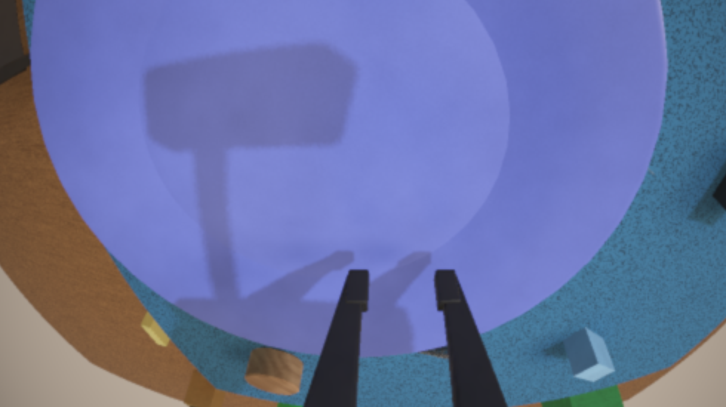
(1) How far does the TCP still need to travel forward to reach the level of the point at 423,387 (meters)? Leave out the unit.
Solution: 0.02
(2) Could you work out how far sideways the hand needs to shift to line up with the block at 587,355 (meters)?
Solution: right by 0.14
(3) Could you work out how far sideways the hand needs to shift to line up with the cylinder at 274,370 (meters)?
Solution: left by 0.09
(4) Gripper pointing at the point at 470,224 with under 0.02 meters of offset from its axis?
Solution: No.
